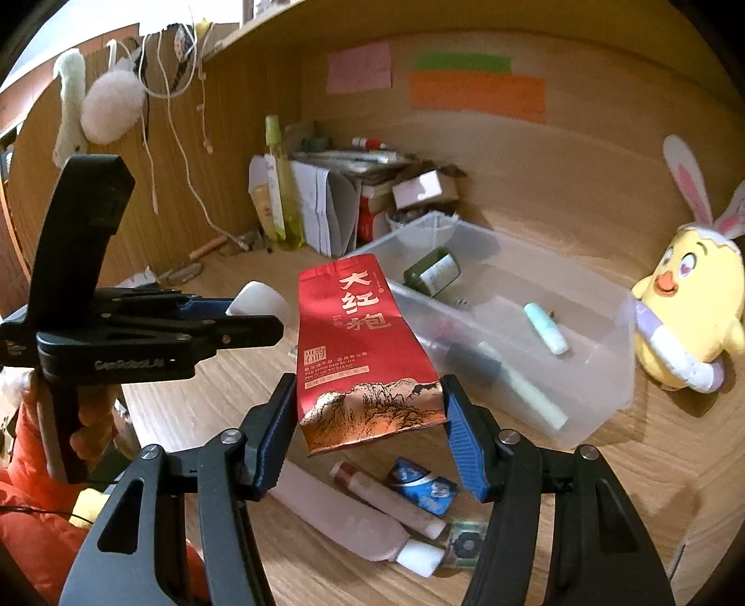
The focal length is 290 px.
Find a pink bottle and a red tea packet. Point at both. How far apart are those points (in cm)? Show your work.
Pink bottle: at (353, 525), depth ~ 13.8 cm
Red tea packet: at (368, 382), depth ~ 10.2 cm
Difference in the image plane ~ 10.5 cm
Depth difference = 13.8 - 10.2 = 3.6 cm
Straight-line distance = sqrt(difference in the image plane**2 + depth difference**2) = sqrt(10.5**2 + 3.6**2) = 11.1 cm
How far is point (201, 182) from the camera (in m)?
0.404
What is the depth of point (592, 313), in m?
0.245
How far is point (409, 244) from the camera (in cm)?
31.4
